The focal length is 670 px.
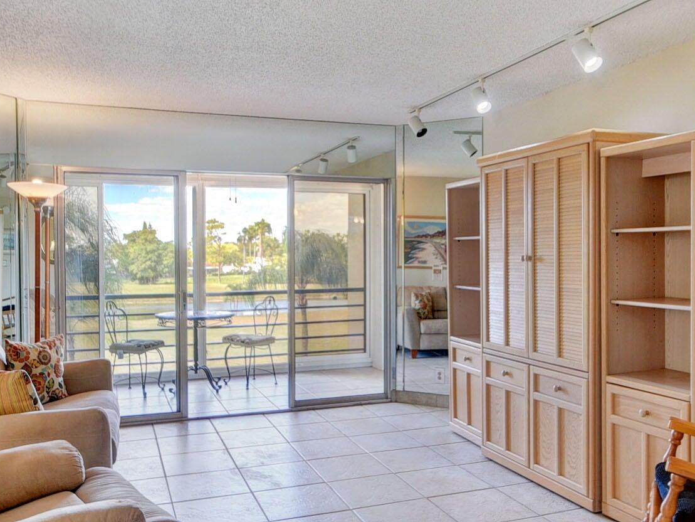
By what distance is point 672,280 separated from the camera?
12.5 feet

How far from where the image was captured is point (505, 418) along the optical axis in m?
4.46

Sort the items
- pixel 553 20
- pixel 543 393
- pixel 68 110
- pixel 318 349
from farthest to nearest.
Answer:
pixel 318 349 > pixel 68 110 > pixel 543 393 > pixel 553 20

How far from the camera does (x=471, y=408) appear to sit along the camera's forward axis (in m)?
5.05

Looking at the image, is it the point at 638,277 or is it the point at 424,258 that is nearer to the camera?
the point at 638,277

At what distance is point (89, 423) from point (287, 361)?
336cm

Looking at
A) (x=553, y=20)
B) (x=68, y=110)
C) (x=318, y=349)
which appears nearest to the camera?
(x=553, y=20)

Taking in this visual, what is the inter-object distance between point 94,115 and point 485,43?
3.42 meters

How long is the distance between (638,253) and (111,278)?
434 cm

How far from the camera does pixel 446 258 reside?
238 inches

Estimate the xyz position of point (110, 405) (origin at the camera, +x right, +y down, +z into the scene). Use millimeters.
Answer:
(-1409, 856, 4139)

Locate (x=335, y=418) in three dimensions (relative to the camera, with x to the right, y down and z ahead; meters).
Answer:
(-0.09, 1.34, 5.89)

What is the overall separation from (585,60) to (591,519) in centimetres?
242

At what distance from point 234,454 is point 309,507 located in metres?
1.20

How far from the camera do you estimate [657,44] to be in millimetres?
3793

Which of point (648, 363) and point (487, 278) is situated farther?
point (487, 278)

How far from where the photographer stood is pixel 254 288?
754 cm

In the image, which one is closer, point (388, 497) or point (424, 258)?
point (388, 497)

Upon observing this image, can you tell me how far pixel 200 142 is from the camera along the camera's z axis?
20.0 ft

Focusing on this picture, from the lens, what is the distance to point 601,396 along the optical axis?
367cm

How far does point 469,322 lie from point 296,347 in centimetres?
184

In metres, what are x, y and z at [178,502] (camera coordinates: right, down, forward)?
(-0.95, 1.36, 3.93)

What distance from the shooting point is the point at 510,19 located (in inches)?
135
